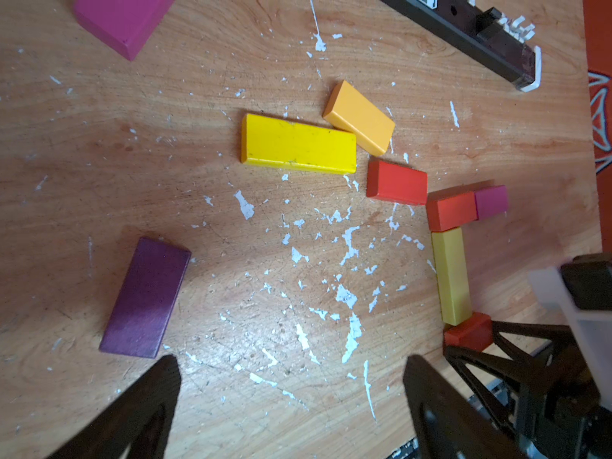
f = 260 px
The surface at [509, 278] appears at a camera distance of 34.1 cm.
From where the picture was taken, the surface at [577, 143] is about 43.8 cm away.
The distance separating the orange-red block @ [451, 210] and the purple block @ [145, 297] is roughly 27.0 cm.
The scene depth at the surface at [137, 304] is 13.6 cm.
